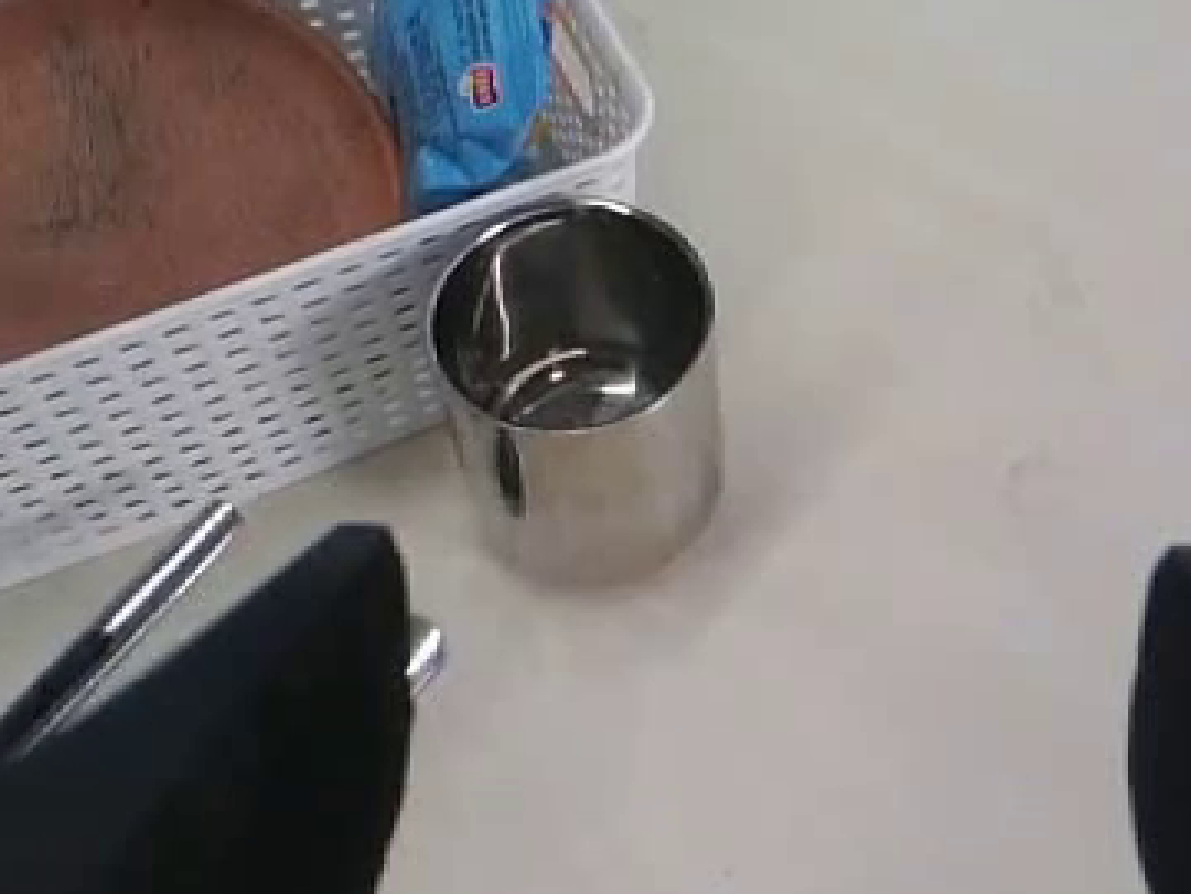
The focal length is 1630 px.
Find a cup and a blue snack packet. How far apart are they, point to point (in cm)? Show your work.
Cup: pixel (570, 326), depth: about 41.9 cm
Blue snack packet: pixel (458, 51), depth: about 41.2 cm
Offset across the image: about 7.5 cm
Depth offset = 41.9 - 41.2 = 0.7 cm
Straight-line distance = sqrt(offset across the image^2 + depth offset^2) = sqrt(7.5^2 + 0.7^2) = 7.5 cm
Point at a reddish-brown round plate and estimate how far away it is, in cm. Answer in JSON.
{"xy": [107, 144], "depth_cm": 45.1}
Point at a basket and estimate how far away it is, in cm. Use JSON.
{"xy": [61, 455], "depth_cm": 38.9}
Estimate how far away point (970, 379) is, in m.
0.457
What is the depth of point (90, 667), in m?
0.400
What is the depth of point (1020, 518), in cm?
42.9
